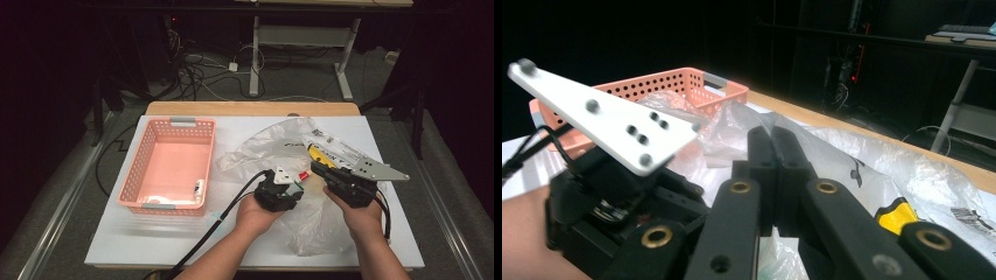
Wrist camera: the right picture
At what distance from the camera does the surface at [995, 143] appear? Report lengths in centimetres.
Its depth is about 134.0 centimetres.
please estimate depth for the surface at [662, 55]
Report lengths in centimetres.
Maybe 113.1 centimetres.
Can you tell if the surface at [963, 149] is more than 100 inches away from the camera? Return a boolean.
False
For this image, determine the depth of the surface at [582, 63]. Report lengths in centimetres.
90.1 centimetres from the camera.
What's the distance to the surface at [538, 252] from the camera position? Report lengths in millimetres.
The depth is 145 millimetres.
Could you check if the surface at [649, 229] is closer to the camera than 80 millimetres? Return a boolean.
True
